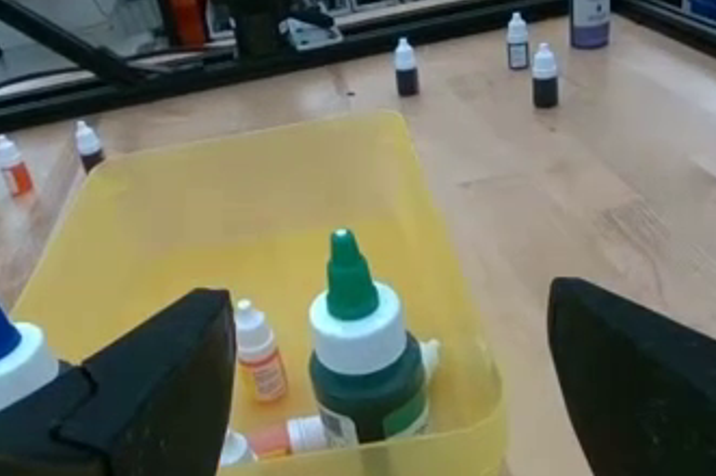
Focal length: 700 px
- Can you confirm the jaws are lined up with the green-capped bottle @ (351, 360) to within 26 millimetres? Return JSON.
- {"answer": false}
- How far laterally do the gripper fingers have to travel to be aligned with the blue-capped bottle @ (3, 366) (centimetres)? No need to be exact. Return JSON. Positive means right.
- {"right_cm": -11}
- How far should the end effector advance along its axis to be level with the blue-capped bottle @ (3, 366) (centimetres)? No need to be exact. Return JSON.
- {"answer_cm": 8}
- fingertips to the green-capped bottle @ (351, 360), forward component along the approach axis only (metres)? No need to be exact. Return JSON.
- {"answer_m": 0.07}
